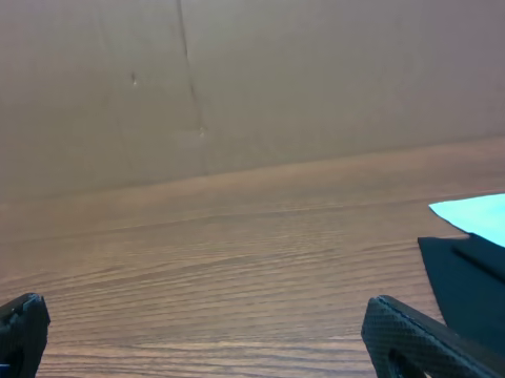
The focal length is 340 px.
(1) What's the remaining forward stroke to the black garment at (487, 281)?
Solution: 16.8cm.
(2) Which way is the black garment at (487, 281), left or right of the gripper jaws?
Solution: Right.
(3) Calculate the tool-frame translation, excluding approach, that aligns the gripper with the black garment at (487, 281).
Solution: 24.9cm to the right; 13.0cm down.
